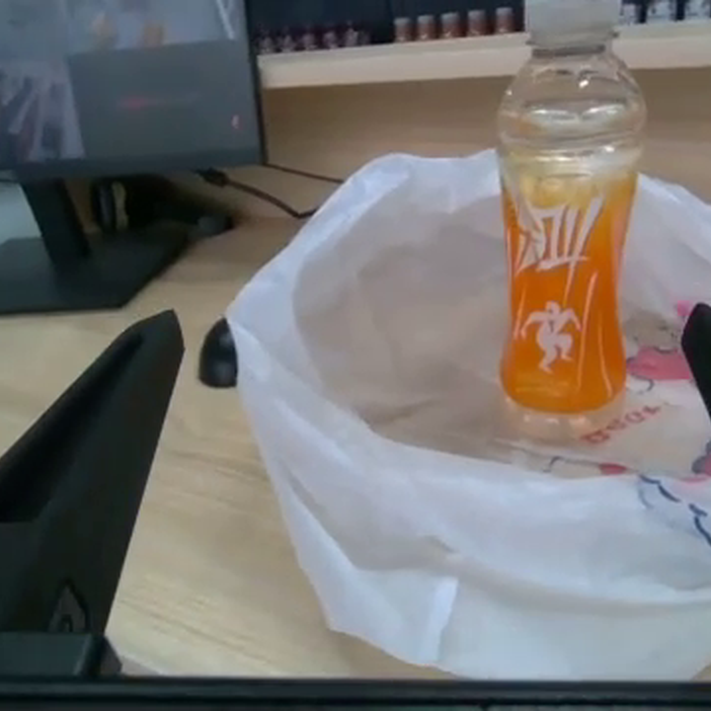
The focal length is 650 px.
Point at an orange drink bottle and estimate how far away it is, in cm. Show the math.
Pixel: (567, 234)
Edges: (504, 223), (629, 223)
Apparent size = 629 - 504 = 125 px
Actual size ≈ 5.8 cm
Distance = focal length · actual size / apparent size = 650 · 5.8 / 125 = 30.2 cm
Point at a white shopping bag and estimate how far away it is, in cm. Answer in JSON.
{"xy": [433, 536], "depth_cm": 24.8}
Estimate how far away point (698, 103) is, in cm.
52.2
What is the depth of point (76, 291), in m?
0.59
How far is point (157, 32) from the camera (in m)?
0.53
